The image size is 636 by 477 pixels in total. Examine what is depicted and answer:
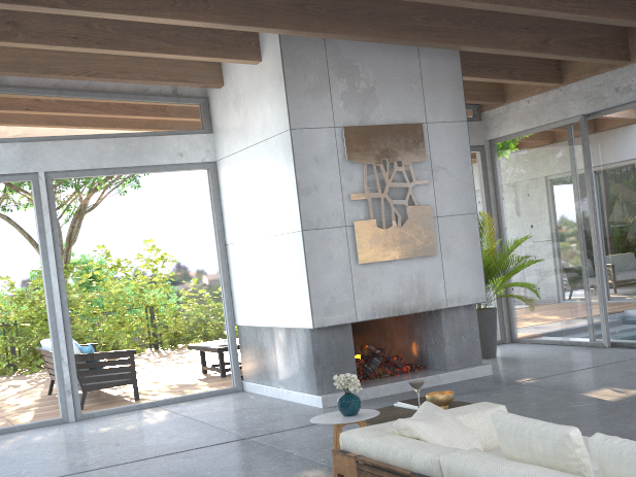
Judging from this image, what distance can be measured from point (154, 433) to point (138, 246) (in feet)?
8.35

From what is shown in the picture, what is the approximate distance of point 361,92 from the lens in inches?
358

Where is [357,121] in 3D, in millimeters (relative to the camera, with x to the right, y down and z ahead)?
(386, -1152, 9060)

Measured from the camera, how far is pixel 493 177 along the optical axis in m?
12.3

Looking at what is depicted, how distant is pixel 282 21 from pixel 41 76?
283 cm

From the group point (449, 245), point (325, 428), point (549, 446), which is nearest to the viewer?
point (549, 446)

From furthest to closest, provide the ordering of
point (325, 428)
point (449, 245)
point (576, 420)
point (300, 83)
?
point (449, 245), point (300, 83), point (325, 428), point (576, 420)

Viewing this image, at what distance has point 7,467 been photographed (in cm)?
756

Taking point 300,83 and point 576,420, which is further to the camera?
point 300,83

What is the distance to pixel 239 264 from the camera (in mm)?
10286

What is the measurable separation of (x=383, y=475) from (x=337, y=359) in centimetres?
463

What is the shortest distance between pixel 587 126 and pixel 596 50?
1236 millimetres

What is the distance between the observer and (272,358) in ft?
32.0

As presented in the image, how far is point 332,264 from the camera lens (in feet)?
29.0

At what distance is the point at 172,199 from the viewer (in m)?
10.4

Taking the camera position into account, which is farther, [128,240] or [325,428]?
[128,240]

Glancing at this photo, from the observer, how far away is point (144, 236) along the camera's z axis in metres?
10.2

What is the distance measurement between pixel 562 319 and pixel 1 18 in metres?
7.24

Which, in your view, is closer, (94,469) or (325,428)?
(94,469)

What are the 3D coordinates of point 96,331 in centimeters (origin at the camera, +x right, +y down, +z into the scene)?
(-241, 101, 994)

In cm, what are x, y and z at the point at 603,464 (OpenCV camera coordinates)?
(102, 81, 323)

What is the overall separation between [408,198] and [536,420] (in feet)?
18.6

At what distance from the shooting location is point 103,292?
10.0 metres
